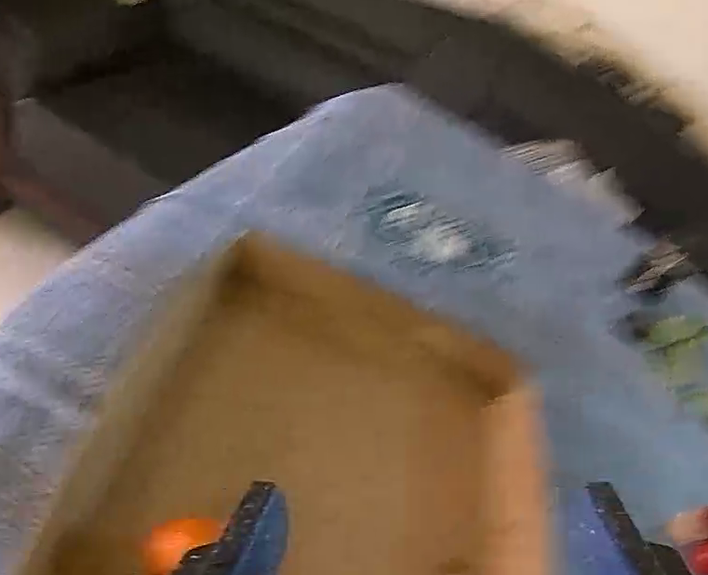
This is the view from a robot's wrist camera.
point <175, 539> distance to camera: 19 cm
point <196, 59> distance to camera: 143 cm
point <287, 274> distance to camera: 35 cm
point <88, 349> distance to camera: 26 cm
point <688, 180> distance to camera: 131 cm
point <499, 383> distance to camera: 36 cm
